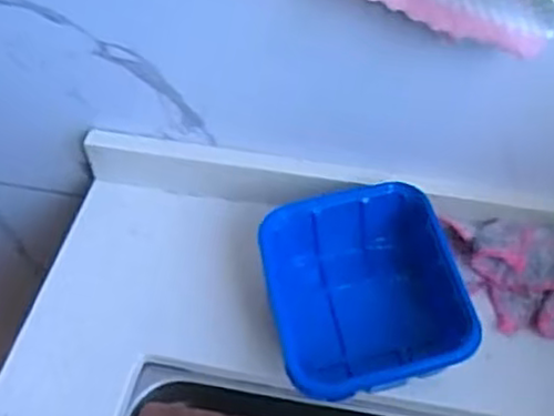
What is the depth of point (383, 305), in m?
0.498
